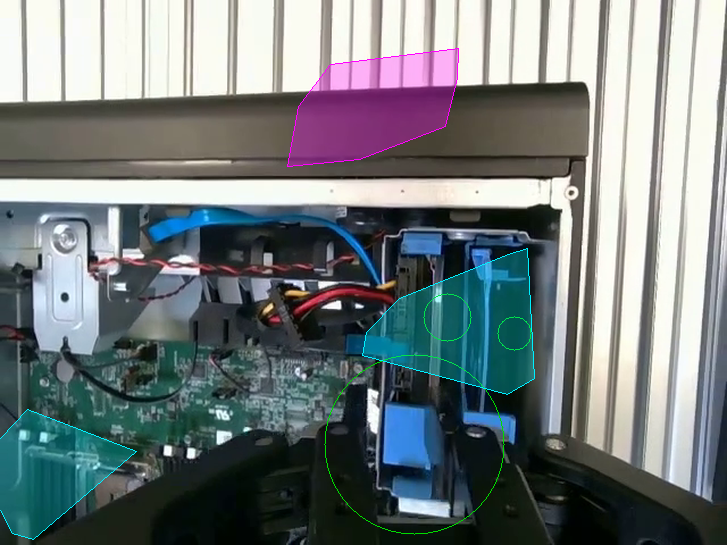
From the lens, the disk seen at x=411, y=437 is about 7.6 inches away.
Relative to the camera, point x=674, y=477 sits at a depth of 12.8 inches.
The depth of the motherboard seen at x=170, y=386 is 14.6 inches.
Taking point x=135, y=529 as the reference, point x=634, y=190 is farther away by 9.9 inches.
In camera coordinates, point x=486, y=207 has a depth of 6.7 inches.
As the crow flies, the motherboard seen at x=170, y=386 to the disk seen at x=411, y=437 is 10.0 inches.
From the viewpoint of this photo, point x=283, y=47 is 14.2 inches away.
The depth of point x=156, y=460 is 14.7 inches.
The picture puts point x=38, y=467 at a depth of 15.4 inches.
